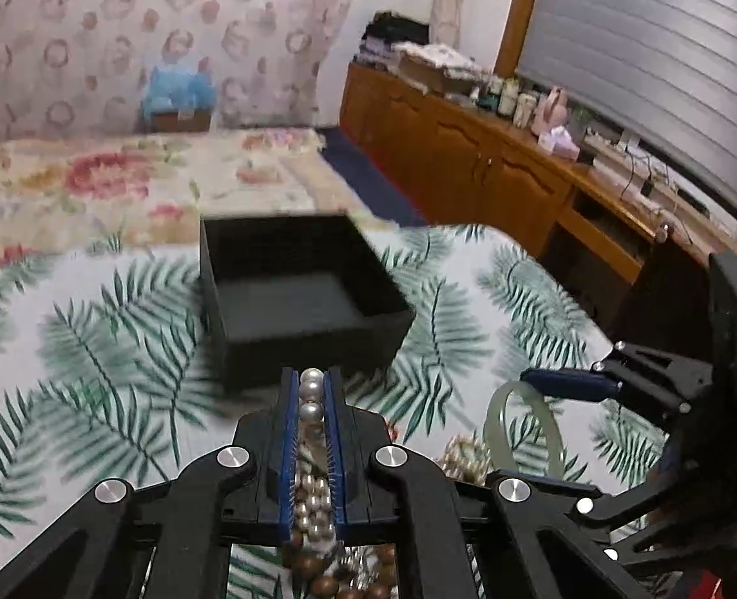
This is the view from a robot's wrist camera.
(1) What is the depth value of the bed at pixel (120, 178)? [cm] Roughly is fine.
Solution: 91 centimeters from the camera.
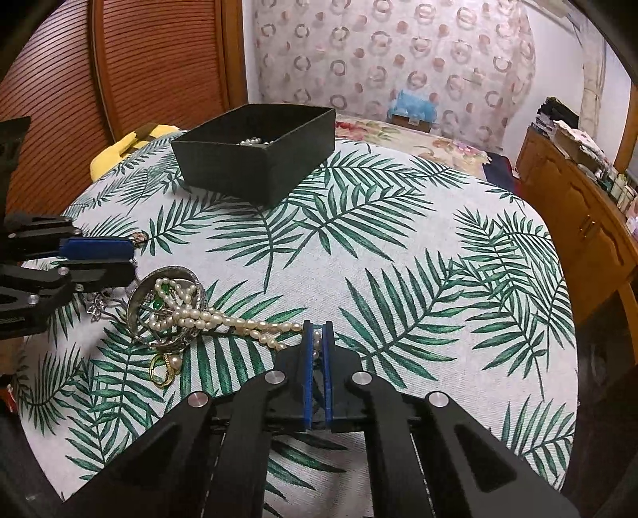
(2) What is the depth value of the leaf-print cloth at pixel (399, 258)? [cm] Roughly is fine.
Solution: 17 centimeters from the camera.
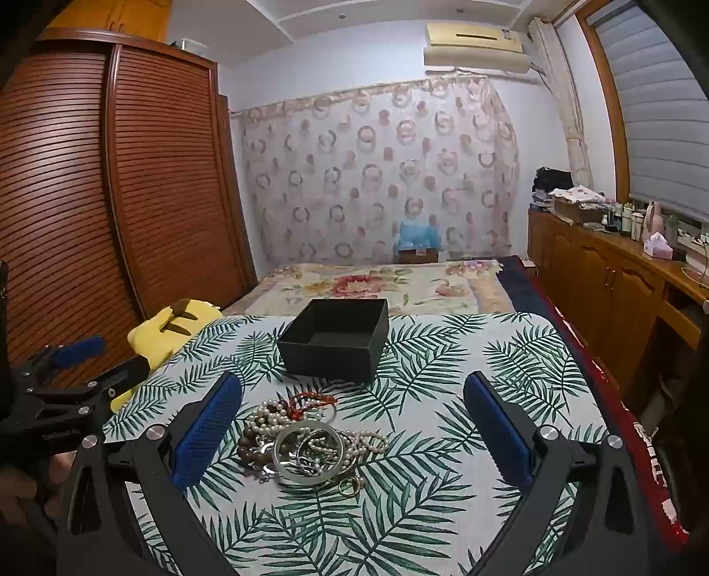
(3) What is the depth value of point (177, 428)? [cm] Roughly is fine.
Solution: 7 centimeters from the camera.
